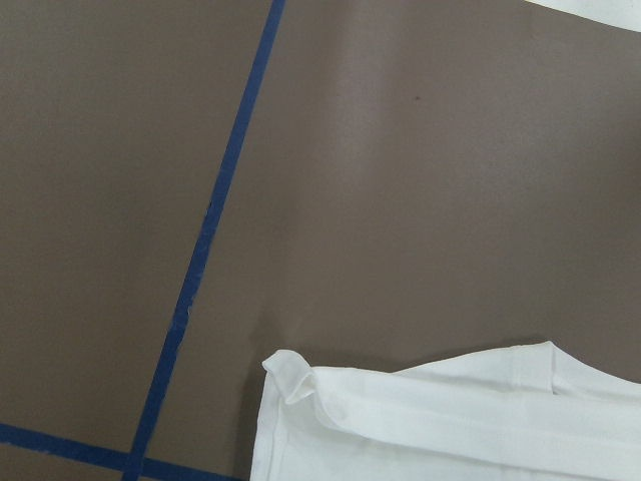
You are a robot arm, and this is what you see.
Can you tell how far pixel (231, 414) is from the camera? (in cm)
Somewhere near 28.0 cm.

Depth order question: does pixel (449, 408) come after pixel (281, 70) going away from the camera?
no

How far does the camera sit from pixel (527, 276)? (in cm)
About 32.2 cm.

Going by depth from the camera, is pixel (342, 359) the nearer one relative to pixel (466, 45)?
yes

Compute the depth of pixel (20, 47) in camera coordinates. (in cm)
Depth: 32.7 cm.

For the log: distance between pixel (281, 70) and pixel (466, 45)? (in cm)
Straight line: 14.8 cm.

